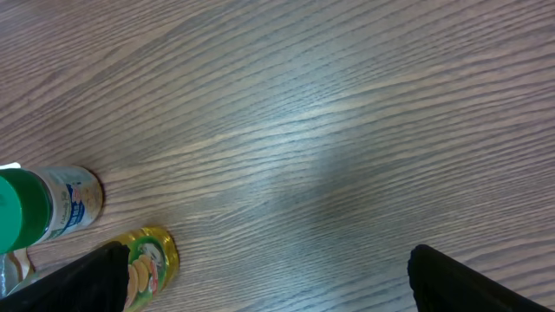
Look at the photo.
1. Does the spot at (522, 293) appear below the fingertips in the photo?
yes
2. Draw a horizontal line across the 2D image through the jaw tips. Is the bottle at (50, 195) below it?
no
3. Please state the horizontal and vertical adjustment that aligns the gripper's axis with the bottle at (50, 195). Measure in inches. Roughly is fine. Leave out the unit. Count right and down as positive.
(-7, 2)
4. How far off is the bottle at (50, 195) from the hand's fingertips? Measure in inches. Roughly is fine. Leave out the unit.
9
